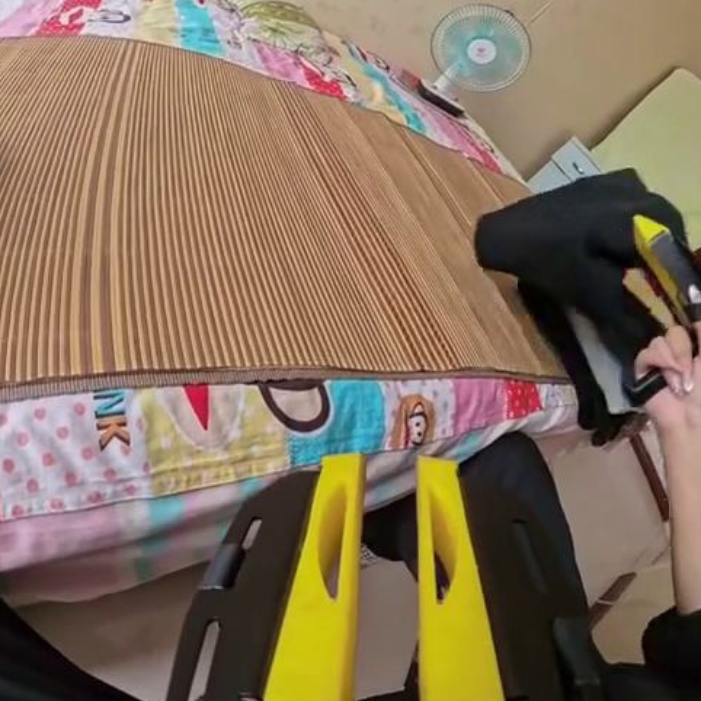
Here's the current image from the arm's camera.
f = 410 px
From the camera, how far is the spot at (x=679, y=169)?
70.2 in, roughly.

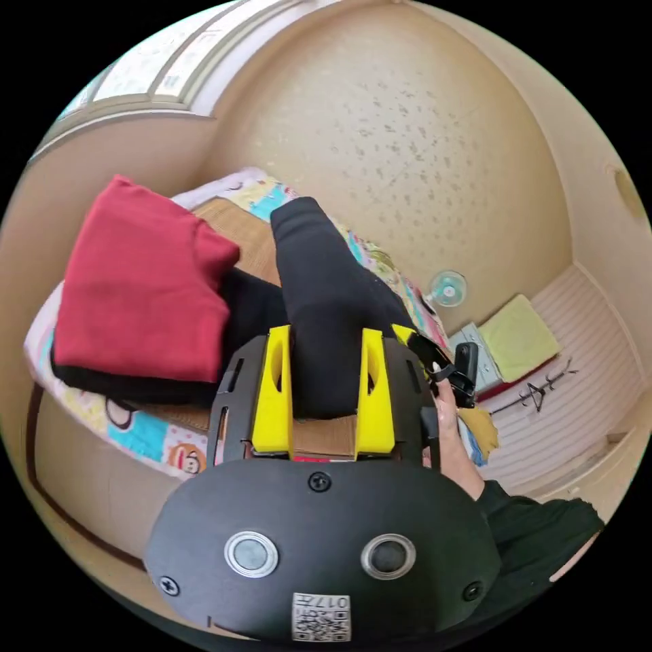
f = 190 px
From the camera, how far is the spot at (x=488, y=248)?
59.1 in, roughly.

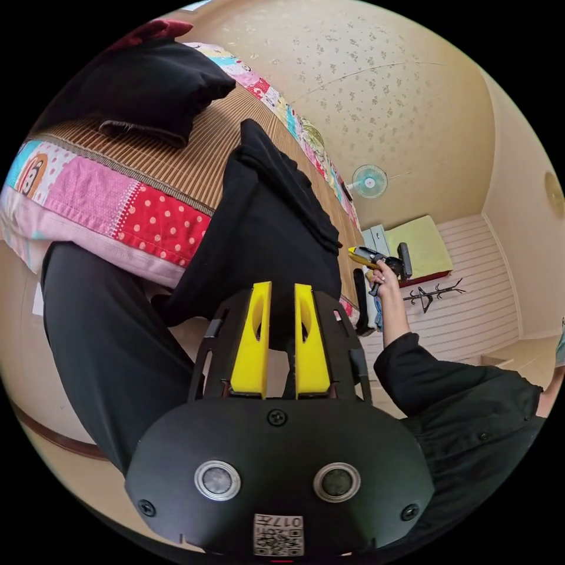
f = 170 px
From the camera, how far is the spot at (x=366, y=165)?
50.6 in, roughly.

